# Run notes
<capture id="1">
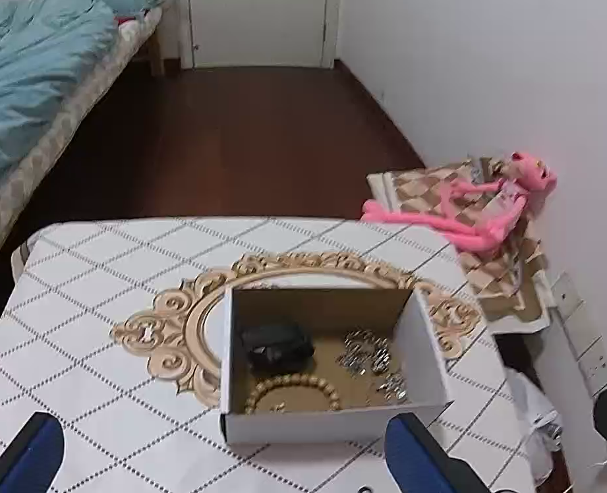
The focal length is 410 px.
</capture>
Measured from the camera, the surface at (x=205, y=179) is 136.8 centimetres away.
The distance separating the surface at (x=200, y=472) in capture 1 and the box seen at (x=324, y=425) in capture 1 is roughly 11.1 centimetres.
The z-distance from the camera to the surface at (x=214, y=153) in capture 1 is 149.7 centimetres.
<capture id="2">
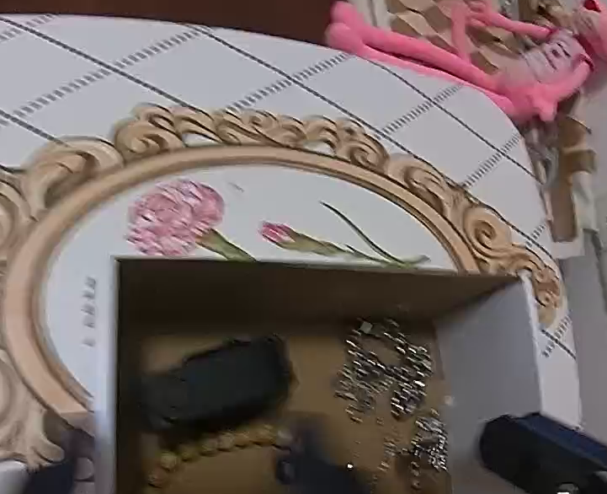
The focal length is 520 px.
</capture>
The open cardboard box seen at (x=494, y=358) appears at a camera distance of 23.0 centimetres.
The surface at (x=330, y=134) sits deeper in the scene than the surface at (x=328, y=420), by 6.7 centimetres.
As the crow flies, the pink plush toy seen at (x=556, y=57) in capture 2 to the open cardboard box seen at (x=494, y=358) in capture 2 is 63.0 centimetres.
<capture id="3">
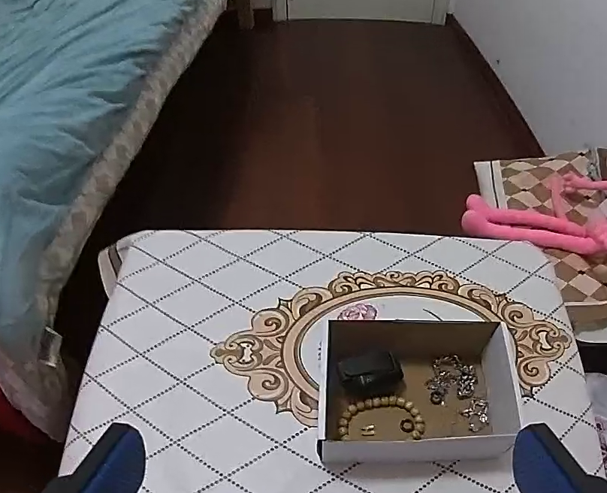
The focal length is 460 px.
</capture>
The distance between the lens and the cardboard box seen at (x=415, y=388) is 45.0 centimetres.
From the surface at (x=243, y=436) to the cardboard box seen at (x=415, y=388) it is 18.3 centimetres.
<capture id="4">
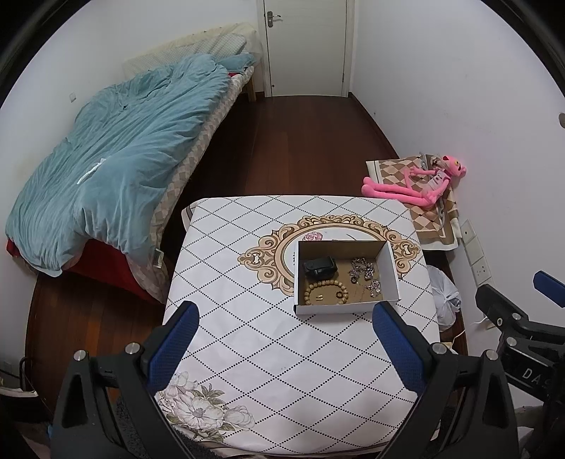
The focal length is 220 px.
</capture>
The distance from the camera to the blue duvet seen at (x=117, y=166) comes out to 43.0 centimetres.
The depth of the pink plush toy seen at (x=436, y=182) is 72.0 centimetres.
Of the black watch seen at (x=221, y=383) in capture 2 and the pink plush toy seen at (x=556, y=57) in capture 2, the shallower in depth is the black watch.
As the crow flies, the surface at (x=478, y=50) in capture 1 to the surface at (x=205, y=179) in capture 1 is 99.8 centimetres.
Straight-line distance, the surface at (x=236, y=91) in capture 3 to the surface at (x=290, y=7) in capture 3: 89.0 centimetres.
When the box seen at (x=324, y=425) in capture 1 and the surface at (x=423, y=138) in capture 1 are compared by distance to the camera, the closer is the box seen at (x=324, y=425) in capture 1.
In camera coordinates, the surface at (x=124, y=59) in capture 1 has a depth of 122.6 centimetres.
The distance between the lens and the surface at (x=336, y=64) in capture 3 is 191.8 centimetres.
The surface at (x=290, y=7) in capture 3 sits 228.9 centimetres from the camera.
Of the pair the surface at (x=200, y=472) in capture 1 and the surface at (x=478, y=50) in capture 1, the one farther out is the surface at (x=478, y=50) in capture 1.
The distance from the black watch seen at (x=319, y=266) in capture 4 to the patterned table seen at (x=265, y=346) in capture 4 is 17.5 centimetres.
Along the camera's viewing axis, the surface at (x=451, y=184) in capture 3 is 135.7 centimetres out.
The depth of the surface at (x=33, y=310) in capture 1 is 37.8 centimetres.
